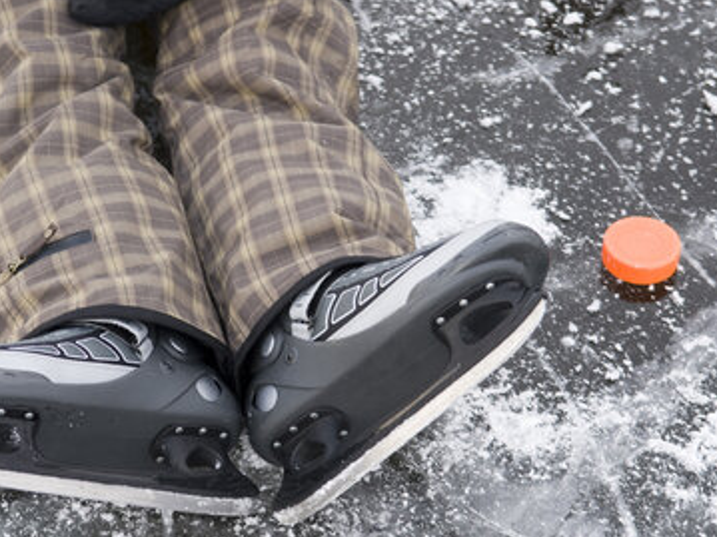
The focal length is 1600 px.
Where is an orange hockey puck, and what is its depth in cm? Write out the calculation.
Position in the image: (642, 250)
Opposite edges: (604, 244), (680, 254)
Size in pixels = sqrt((680 - 604)^2 + (254 - 244)^2) = 77 px
Actual size: about 7.5 cm
Depth = focal length * actual size / size in pixels = 1600 * 7.5 / 77 = 155.8 cm
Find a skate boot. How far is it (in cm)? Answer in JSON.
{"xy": [84, 420], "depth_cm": 125.5}
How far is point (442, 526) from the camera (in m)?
1.403
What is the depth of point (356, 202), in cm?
137.1
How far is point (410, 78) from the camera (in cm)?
179.2
